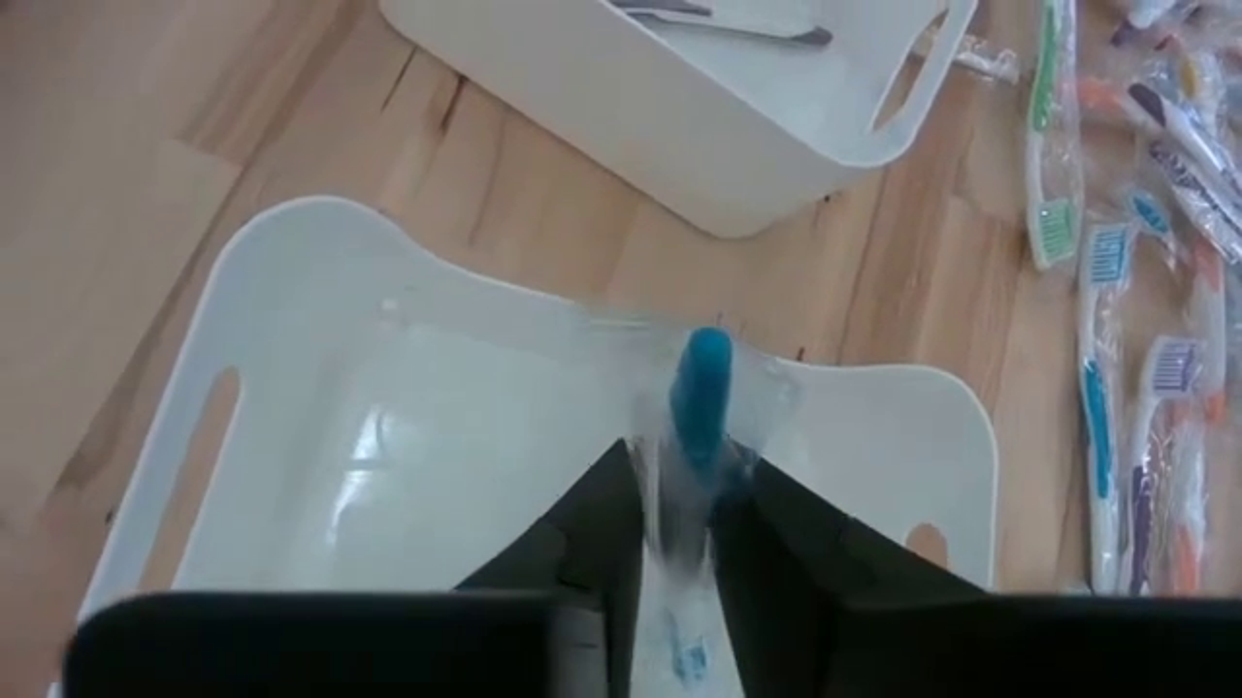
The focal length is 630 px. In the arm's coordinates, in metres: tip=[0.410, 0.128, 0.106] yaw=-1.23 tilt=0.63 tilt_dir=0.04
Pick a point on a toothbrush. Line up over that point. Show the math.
Toothbrush: at (1171, 367)
Where the gripper would land: (587, 488)
Error right in the image ≈ 0.270 m
Error up in the image ≈ 0.056 m
Image right, in the arm's axes = (cos(yaw), sin(yaw)) = (cos(-1.23), sin(-1.23)) = (0.334, -0.942)
Image up, in the arm's axes = (-sin(yaw), cos(yaw)) = (0.942, 0.334)
Move = error right × image right + error up × image up = 0.270 × (0.334, -0.942) + 0.056 × (0.942, 0.334) = (0.143, -0.236) m
Target = tip + move = (0.410, 0.128) + (0.143, -0.236) = (0.553, -0.108) m
Length of the move = √(0.143² + (-0.236)²) = 0.276 m
Already lined up (within 0.02 m)? 0.276 ≥ 0.02, so no
